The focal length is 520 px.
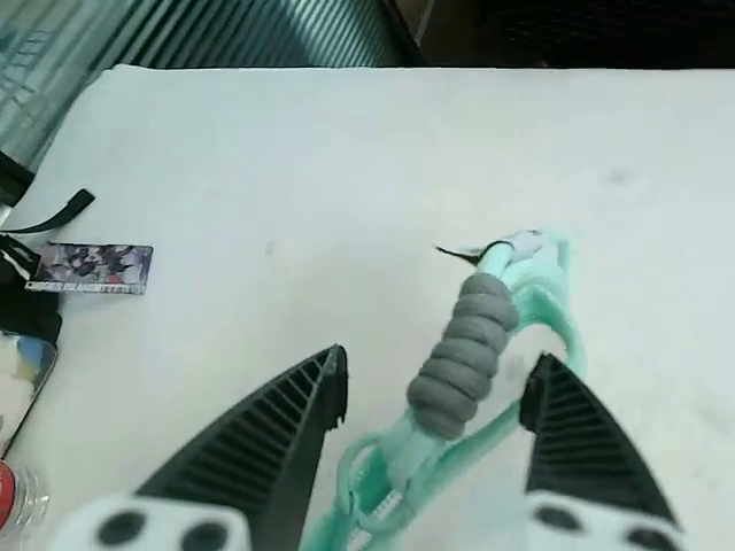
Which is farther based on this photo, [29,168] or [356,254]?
[29,168]

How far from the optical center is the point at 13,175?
594 millimetres

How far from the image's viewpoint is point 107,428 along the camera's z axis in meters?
0.420

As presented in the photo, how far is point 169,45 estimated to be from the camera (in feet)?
2.525

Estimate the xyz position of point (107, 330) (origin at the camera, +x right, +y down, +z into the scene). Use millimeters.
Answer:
(-244, 49, 466)

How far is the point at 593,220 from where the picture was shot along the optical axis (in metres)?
0.361

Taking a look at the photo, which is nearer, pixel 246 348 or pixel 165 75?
pixel 246 348

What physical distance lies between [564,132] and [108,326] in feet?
1.383

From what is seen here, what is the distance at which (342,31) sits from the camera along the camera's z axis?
1096 millimetres

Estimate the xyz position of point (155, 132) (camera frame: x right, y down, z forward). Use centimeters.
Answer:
(-24.5, -15.7, 56.9)

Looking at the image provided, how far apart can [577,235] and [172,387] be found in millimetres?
330

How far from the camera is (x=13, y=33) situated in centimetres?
59.3

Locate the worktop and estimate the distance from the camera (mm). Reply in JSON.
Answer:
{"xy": [287, 171], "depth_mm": 477}

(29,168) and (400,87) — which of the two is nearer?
(400,87)

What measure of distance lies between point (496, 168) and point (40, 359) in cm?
41.6

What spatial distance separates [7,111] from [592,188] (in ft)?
2.109

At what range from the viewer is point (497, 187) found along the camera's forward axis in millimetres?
397

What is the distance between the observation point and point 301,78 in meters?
0.526
